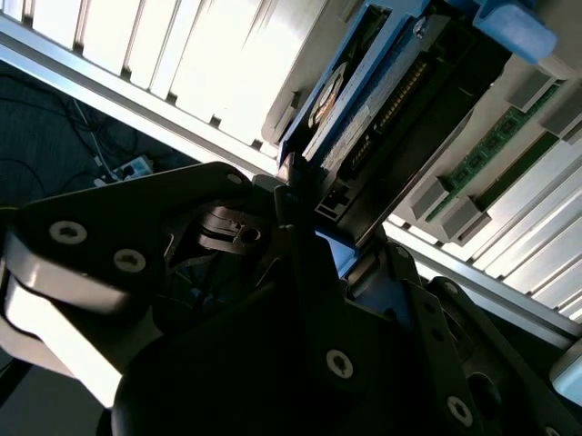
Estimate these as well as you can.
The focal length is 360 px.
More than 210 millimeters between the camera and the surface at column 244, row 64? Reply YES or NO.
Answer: YES
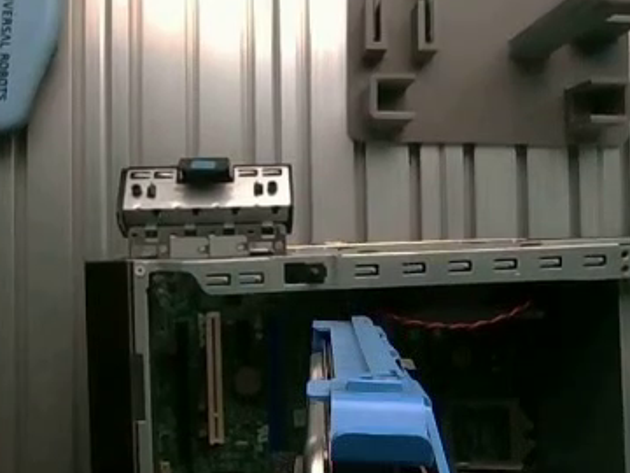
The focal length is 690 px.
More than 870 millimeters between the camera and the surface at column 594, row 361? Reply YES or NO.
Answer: NO
